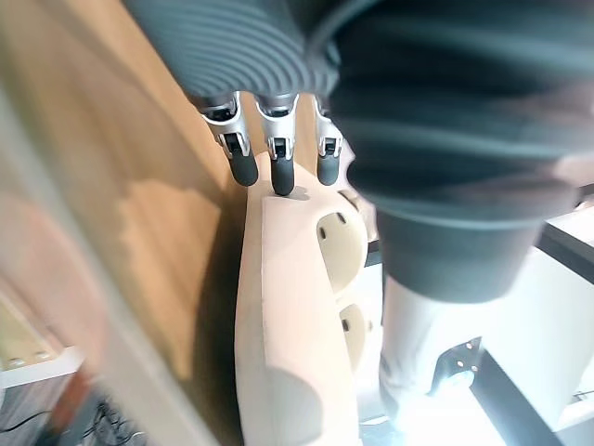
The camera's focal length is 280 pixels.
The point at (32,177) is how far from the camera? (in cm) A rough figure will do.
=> 5
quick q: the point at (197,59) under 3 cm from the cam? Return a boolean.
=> False
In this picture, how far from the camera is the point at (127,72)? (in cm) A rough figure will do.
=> 9
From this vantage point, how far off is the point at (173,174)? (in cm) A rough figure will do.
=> 10
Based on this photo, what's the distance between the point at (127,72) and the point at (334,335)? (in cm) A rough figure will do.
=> 10
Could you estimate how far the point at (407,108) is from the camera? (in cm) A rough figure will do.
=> 5
